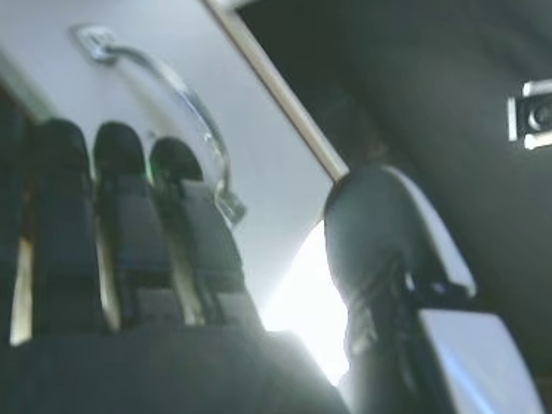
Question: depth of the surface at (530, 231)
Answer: 0.929 meters

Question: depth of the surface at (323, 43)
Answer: 0.958 meters

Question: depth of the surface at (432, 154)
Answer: 0.952 meters

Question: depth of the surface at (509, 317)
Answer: 1.016 meters

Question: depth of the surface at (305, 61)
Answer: 0.985 meters

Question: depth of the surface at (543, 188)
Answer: 0.890 meters

